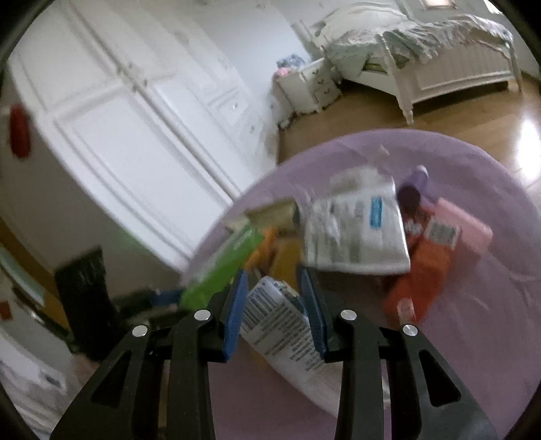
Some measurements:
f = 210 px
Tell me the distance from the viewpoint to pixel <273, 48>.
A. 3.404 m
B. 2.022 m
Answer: B
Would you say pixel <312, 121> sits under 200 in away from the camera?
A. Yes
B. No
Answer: A
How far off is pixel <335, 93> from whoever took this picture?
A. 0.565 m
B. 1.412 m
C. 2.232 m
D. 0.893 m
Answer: C
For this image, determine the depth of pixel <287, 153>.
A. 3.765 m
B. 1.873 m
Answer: B
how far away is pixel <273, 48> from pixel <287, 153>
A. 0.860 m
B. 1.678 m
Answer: B
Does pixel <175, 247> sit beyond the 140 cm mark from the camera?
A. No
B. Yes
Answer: A
